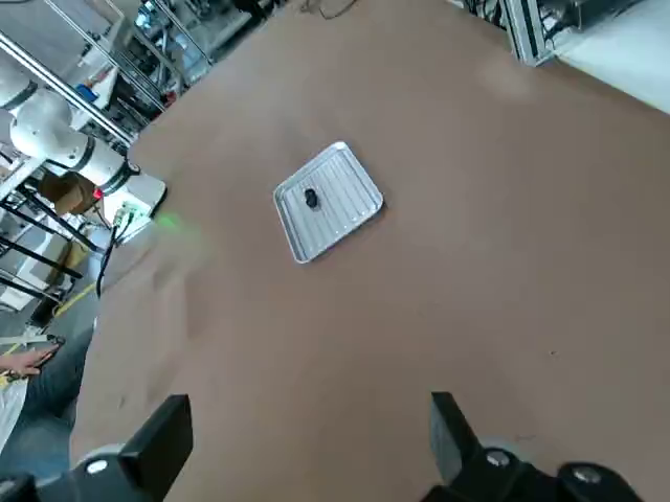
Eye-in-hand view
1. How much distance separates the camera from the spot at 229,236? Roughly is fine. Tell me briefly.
0.94 m, roughly.
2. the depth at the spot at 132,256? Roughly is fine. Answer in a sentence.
The camera is 1.16 m from the spot at 132,256.
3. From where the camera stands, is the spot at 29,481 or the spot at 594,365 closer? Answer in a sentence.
The nearer one is the spot at 29,481.
